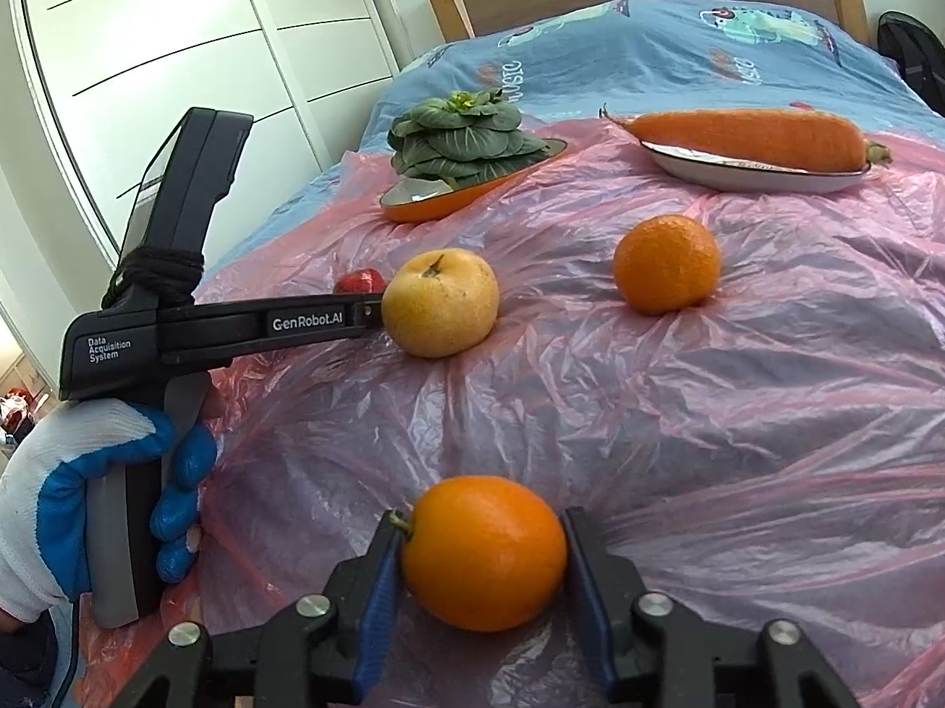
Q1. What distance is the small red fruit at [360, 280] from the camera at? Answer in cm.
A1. 22.8

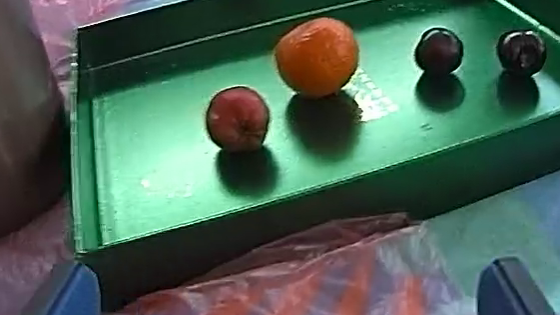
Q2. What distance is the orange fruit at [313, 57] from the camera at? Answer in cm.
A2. 32.0

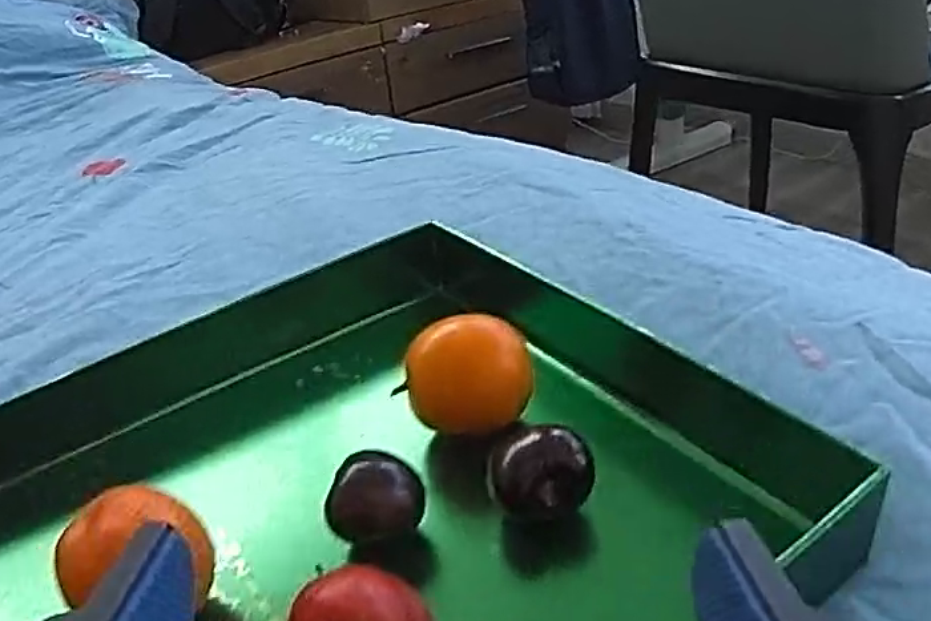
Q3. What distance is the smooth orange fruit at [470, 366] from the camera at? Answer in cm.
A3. 25.0

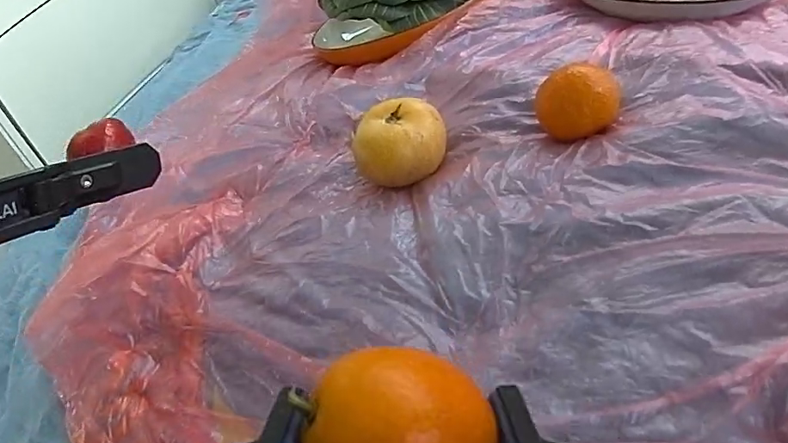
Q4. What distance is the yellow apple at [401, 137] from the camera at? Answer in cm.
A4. 27.5

